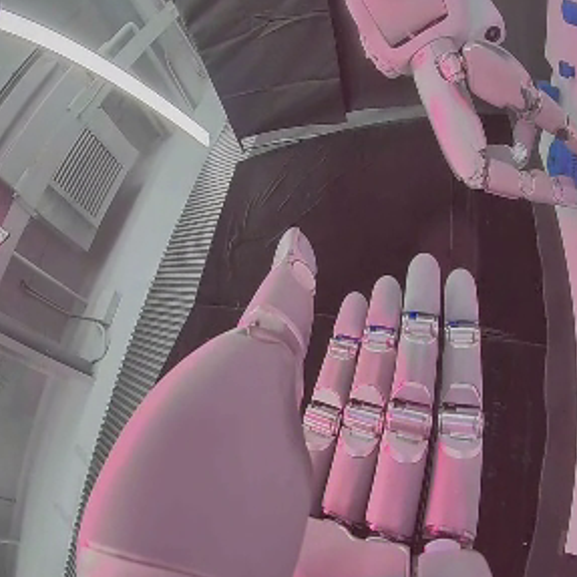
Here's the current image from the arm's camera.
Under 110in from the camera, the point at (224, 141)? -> Yes
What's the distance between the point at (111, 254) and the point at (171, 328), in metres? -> ~1.150m
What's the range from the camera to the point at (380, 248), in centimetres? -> ~90.0cm
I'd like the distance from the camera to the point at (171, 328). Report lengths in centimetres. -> ~133.9cm
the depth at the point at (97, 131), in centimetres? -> ~174.5cm
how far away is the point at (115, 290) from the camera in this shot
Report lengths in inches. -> ~69.3in
